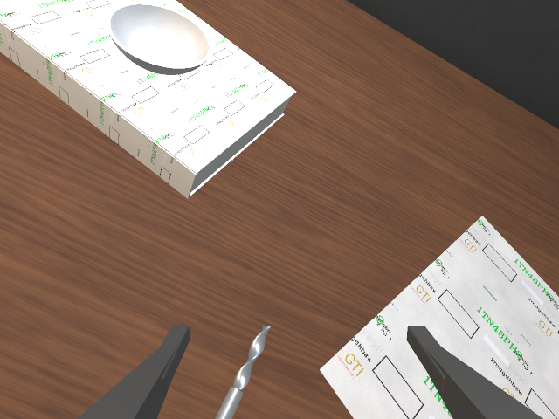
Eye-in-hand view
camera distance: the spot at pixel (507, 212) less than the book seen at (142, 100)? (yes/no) No
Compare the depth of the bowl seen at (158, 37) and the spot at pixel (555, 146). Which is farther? Looks like the spot at pixel (555, 146).
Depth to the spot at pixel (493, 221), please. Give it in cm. Maybe 43.8 cm.
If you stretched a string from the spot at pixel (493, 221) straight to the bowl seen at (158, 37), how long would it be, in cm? approx 41.6 cm
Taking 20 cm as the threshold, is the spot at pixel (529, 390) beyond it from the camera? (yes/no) Yes
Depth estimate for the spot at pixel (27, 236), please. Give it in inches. About 9.2 in.
